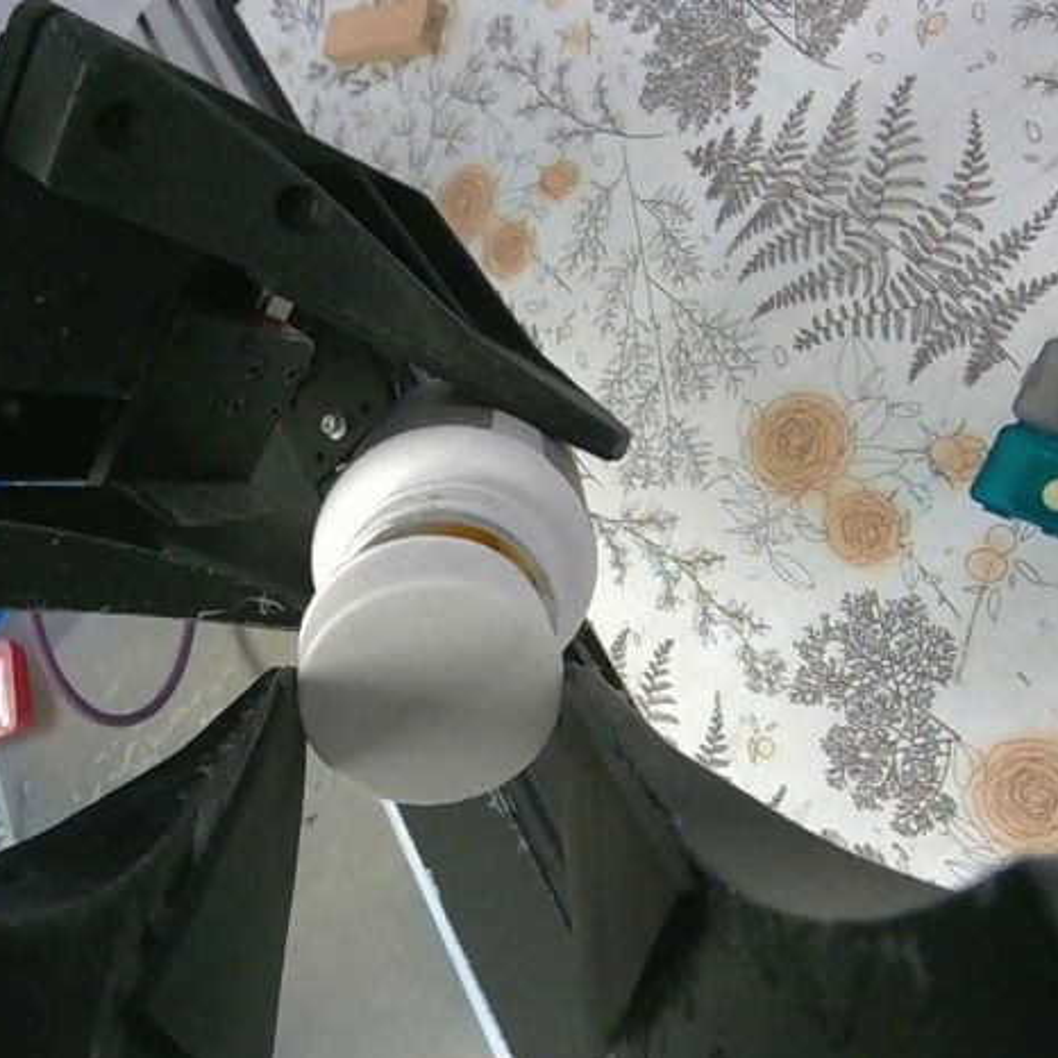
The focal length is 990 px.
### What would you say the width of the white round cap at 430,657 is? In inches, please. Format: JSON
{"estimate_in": 1.5}

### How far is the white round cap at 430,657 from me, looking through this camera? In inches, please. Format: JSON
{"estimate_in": 5.4}

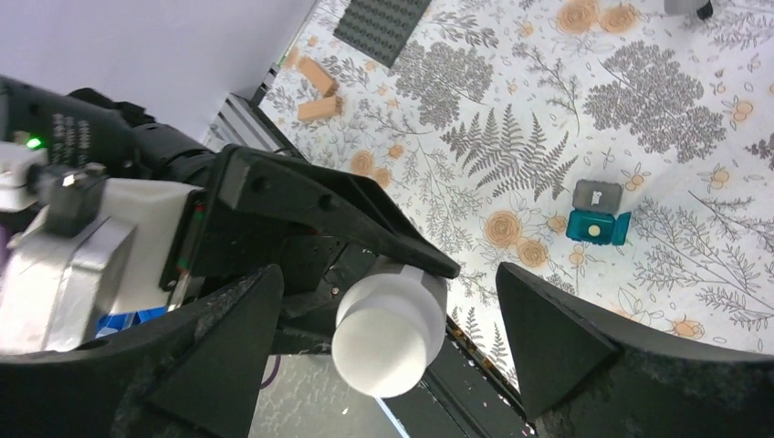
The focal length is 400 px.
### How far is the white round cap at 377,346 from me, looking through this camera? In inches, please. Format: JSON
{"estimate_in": 6.2}

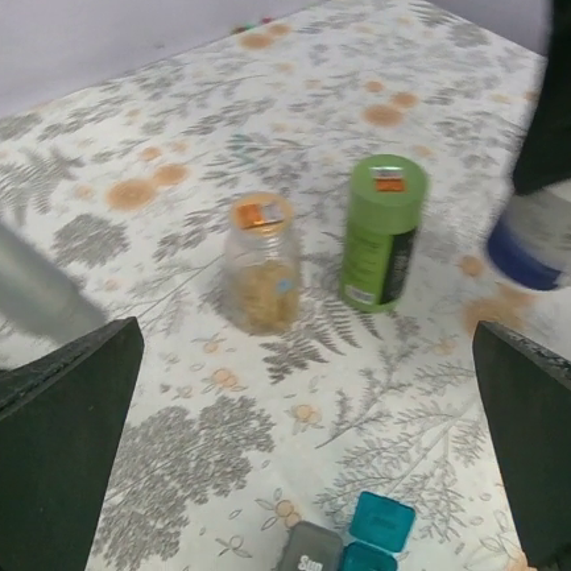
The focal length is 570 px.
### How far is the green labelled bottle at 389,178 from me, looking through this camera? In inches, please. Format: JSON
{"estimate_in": 13.8}

